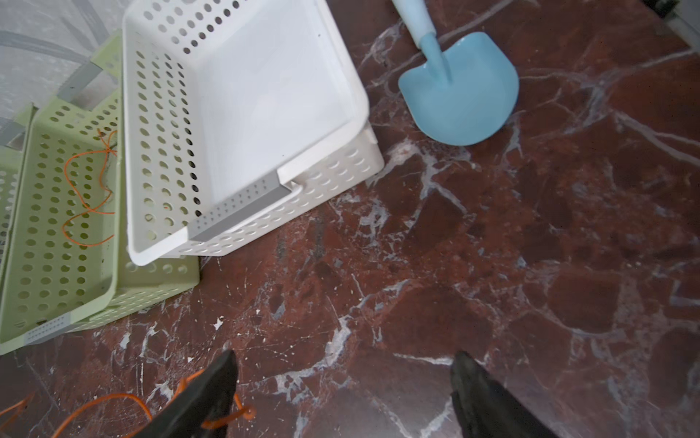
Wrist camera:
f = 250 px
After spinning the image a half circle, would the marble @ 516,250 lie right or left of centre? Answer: left
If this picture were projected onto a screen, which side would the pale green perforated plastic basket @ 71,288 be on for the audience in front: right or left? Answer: left
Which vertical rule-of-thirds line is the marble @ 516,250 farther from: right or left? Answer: left
